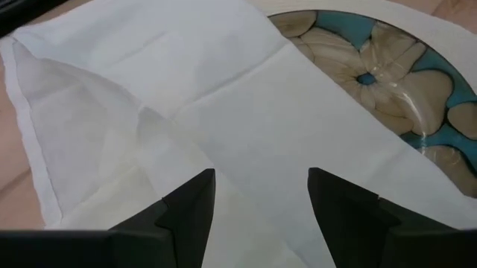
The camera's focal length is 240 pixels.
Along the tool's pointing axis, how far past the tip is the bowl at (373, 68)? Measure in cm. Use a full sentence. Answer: The forward distance from the fingertips along the approach axis to the bowl at (373, 68) is 12.4 cm.
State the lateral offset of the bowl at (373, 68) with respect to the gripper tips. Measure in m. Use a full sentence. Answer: The lateral offset of the bowl at (373, 68) from the gripper fingertips is 0.107 m right.
